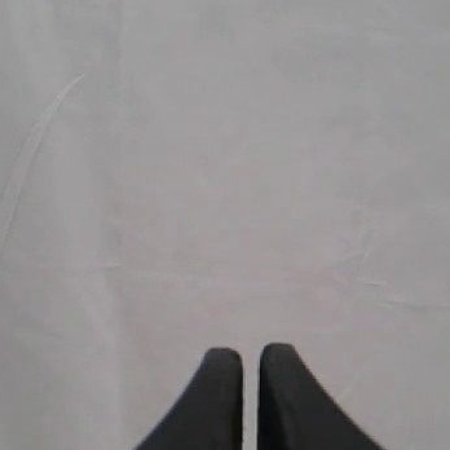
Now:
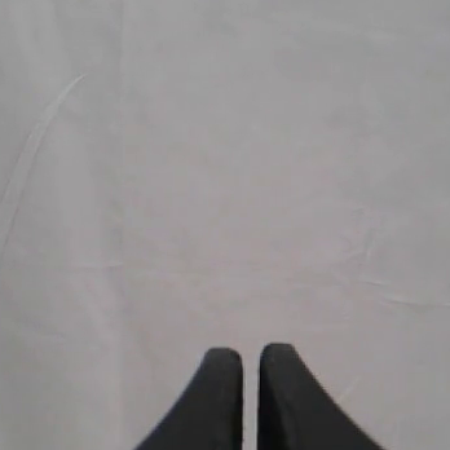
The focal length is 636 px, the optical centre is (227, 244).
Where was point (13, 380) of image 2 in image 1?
[12, 381]
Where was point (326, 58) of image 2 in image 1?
[325, 59]
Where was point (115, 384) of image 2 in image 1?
[114, 385]
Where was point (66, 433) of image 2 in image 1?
[65, 434]
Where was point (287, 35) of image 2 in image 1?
[286, 36]
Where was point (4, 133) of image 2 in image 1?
[2, 134]
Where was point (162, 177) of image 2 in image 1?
[160, 178]
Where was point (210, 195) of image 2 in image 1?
[208, 196]
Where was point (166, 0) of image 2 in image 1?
[164, 1]
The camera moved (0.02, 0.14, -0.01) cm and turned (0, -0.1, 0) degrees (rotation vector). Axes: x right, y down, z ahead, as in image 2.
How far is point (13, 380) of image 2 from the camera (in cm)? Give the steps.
In image 1: (12, 381)
Lens distortion: small
With the camera's turn undone = (12, 381) rotated by (0, 0.1, 0) degrees = (13, 381)
Disparity in y = 381 - 380 = 1 px, too small to triangulate
Estimated depth ≈ 72.3 cm
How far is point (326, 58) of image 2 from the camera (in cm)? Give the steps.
In image 1: (325, 59)
Lens distortion: small
With the camera's turn undone = (325, 59) rotated by (0, 0.1, 0) degrees = (326, 59)
Disparity in y = 59 - 58 = 1 px, too small to triangulate
Estimated depth ≈ 70.2 cm
